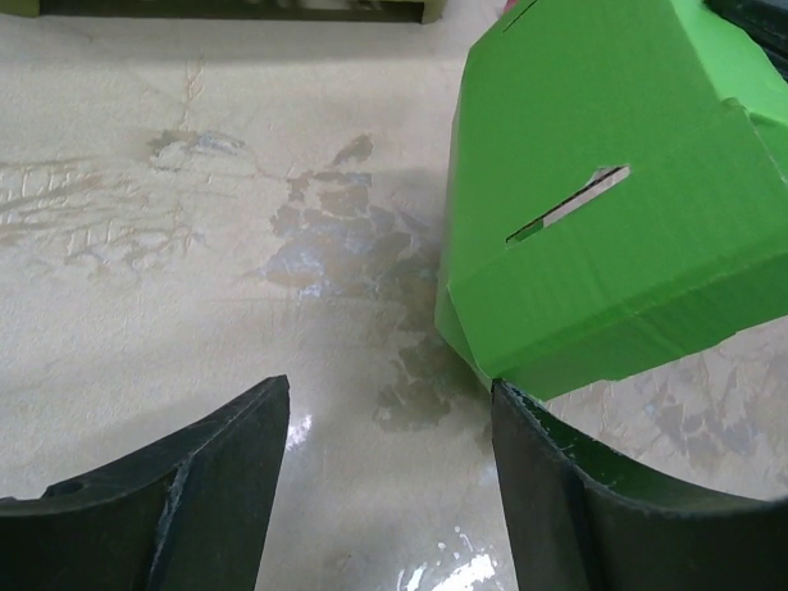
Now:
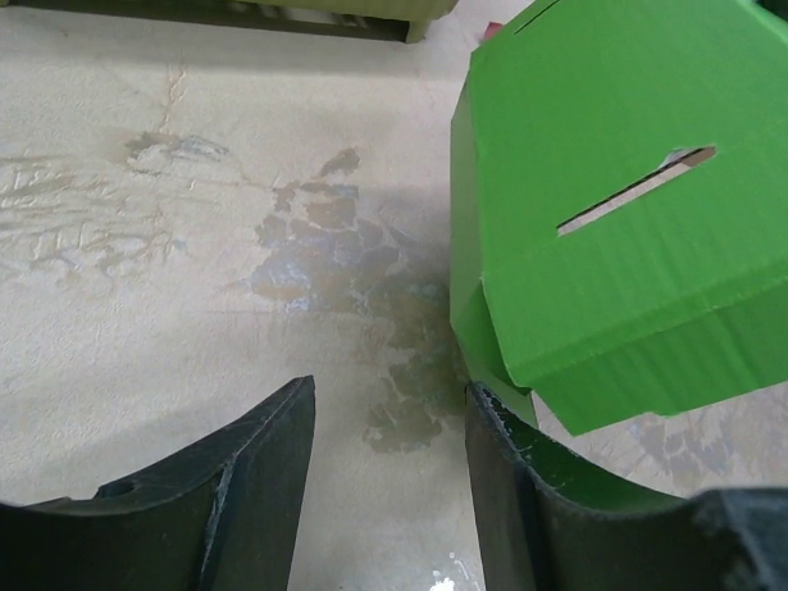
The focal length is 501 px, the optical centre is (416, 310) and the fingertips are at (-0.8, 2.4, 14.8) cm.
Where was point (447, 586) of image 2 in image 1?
[452, 558]
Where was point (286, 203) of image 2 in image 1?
[300, 193]
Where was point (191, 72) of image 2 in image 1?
[208, 68]
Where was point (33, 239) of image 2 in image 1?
[67, 236]
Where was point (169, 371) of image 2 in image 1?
[190, 356]
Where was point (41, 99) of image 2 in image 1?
[71, 104]
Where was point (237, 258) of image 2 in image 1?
[253, 248]
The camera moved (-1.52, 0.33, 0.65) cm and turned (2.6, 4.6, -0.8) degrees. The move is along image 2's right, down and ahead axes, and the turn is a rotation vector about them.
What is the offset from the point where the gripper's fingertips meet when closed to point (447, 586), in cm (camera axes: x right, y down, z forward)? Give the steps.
Match in image 1: (452, 558)
Lens distortion: small
Without the rotation = (452, 558) rotated by (-2.6, -4.6, 0.8) degrees = (408, 587)
Parallax in x = 408 − 447 = -39 px
Pixels from centre = 408 − 416 = -8 px
Depth = (focal length × move right − pixels from centre × move ahead) ÷ parallax = (501 × (-1.52) − (-8) × 0.65) ÷ (-39) = (-761.52 − (-5.2)) ÷ (-39) = -756.32 ÷ (-39) = 19.4 cm
Right of the camera = (x − centre x) × depth ÷ focal length = (447 − 416) × 19.4 ÷ 501 = 1.2 cm
Down from the camera = (y − centre y) × depth ÷ focal length = (586 − 310) × 19.4 ÷ 501 = 10.7 cm
Offset = (right, down, depth) − fingertips = (1.2, 10.7, 19.4) − (-0.8, 2.4, 14.8) = (2.0, 8.3, 4.6) cm
Would the fingertips close on that exact spot? no
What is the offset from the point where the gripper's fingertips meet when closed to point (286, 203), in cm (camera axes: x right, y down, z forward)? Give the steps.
Match in image 1: (300, 193)
Lens distortion: small
Without the rotation = (300, 193) rotated by (-2.6, -4.6, 0.8) degrees = (260, 213)
Parallax in x = 260 − 286 = -26 px
Pixels from centre = 260 − 416 = -156 px
Depth = (focal length × move right − pixels from centre × move ahead) ÷ parallax = (501 × (-1.52) − (-156) × 0.65) ÷ (-26) = (-761.52 − (-101.4)) ÷ (-26) = -660.12 ÷ (-26) = 25.4 cm
Right of the camera = (x − centre x) × depth ÷ focal length = (286 − 416) × 25.4 ÷ 501 = -6.6 cm
Down from the camera = (y − centre y) × depth ÷ focal length = (203 − 310) × 25.4 ÷ 501 = -5.4 cm
Offset = (right, down, depth) − fingertips = (-6.6, -5.4, 25.4) − (-0.8, 2.4, 14.8) = (-5.8, -7.8, 10.6) cm
Would the fingertips close on that exact spot? no
